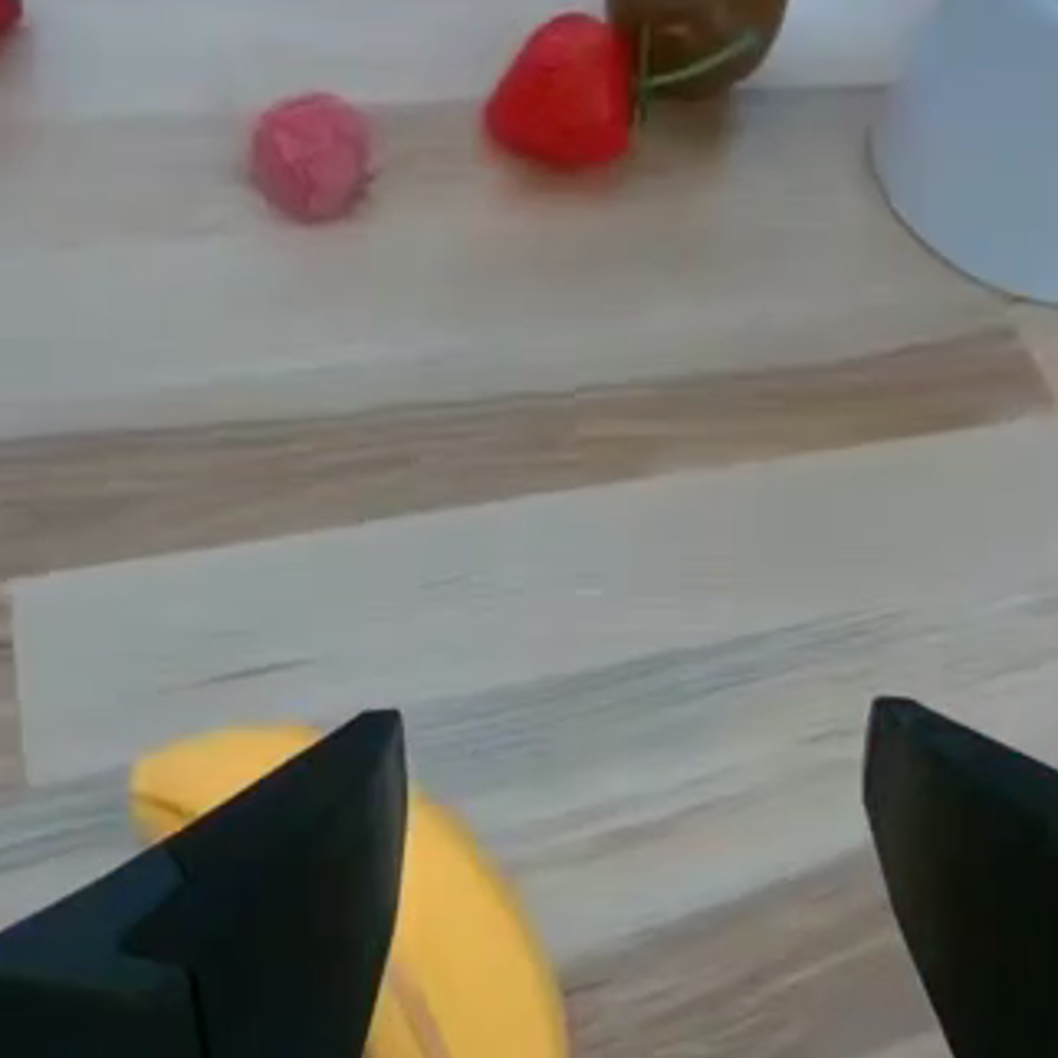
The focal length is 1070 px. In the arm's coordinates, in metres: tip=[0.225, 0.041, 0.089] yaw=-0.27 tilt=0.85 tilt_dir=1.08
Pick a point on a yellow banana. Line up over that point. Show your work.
Yellow banana: pixel (445, 947)
Spot straight below the gripper: (488, 884)
Error right in the image ≈ -0.007 m
Error up in the image ≈ -0.010 m
Image right, in the arm's axes = (cos(yaw), sin(yaw)) = (cos(-0.27), sin(-0.27)) = (0.964, -0.267)
Image up, in the arm's axes = (-sin(yaw), cos(yaw)) = (0.267, 0.964)
Move = error right × image right + error up × image up = -0.007 × (0.964, -0.267) + (-0.010) × (0.267, 0.964) = (-0.009, -0.008) m
Goal = tip + move = (0.225, 0.041) + (-0.009, -0.008) = (0.216, 0.033) m
Distance to move = √((-0.009)² + (-0.008)²) = 0.012 m
Lined up to begin with (within 0.02 m)? 0.012 < 0.02, so yes
